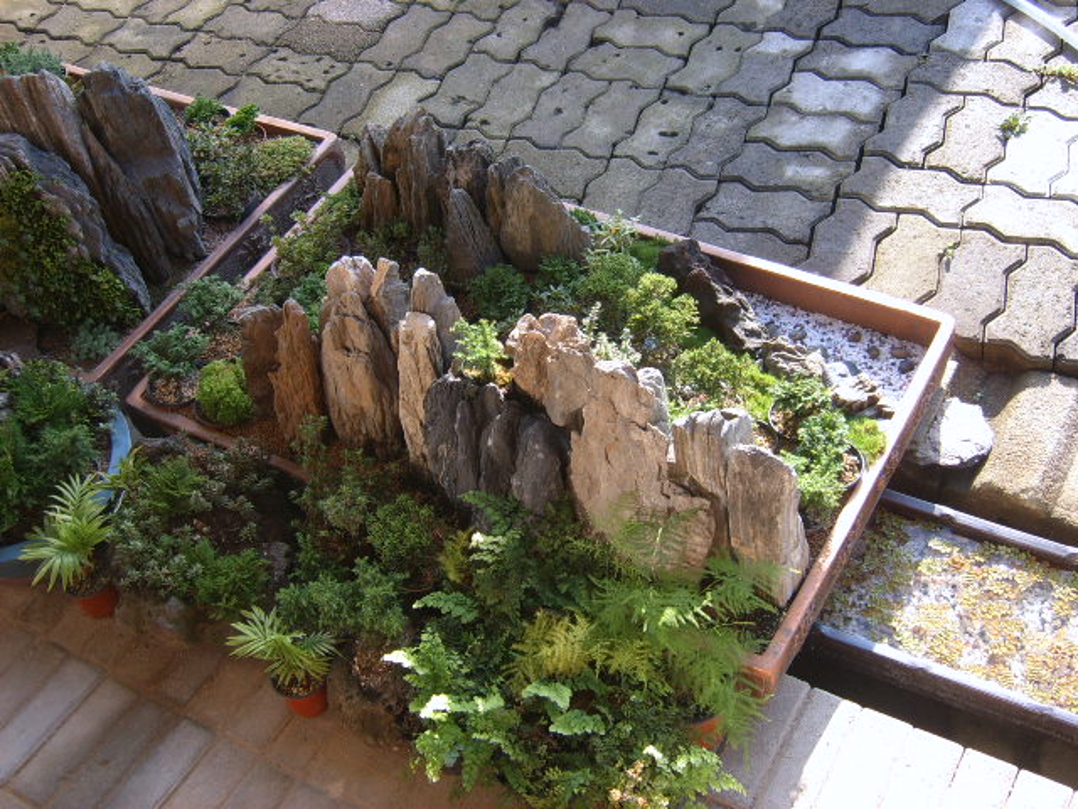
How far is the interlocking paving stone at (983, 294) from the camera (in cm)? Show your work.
Opposite edges: (1000, 241), (958, 343)
Actual span ≈ 17.9 cm
Apparent span = √((1000 - 958)² + (343 - 241)²) = 110 px
Focal length ≈ 1400 px
Distance from the camera = focal length × actual span / apparent span = 1400 × 17.9 / 110 = 227.8 cm
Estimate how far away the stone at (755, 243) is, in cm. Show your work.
Opposite edges: (691, 227), (806, 256)
Actual span ≈ 20.5 cm
Apparent span = √((806 - 691)² + (256 - 227)²) = 119 px
Distance from the camera = focal length × actual span / apparent span = 1400 × 20.5 / 119 = 241.2 cm
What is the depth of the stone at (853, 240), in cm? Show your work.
Opposite edges: (861, 201), (829, 277)
Actual span ≈ 14.1 cm
Apparent span = √((861 - 829)² + (277 - 201)²) = 82 px
Distance from the camera = focal length × actual span / apparent span = 1400 × 14.1 / 82 = 240.7 cm
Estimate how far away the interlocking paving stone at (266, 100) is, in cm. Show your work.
Opposite edges: (223, 99), (320, 96)
Actual span ≈ 20.9 cm
Apparent span = √((320 - 223)² + (99 - 96)²) = 97 px
Distance from the camera = focal length × actual span / apparent span = 1400 × 20.9 / 97 = 301.6 cm
